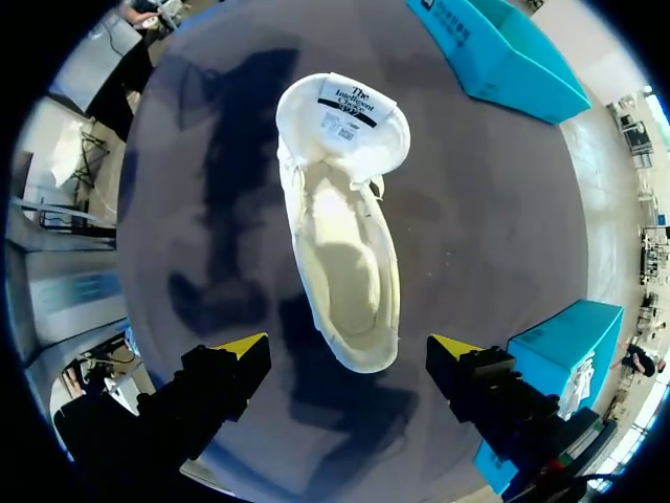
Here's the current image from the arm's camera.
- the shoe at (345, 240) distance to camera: 24.1 cm
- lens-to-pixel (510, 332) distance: 27.4 cm
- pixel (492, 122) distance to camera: 26.1 cm
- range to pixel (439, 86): 25.3 cm
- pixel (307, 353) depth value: 25.4 cm
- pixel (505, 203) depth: 26.6 cm
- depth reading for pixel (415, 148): 25.4 cm
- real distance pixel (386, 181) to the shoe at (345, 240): 8.9 cm
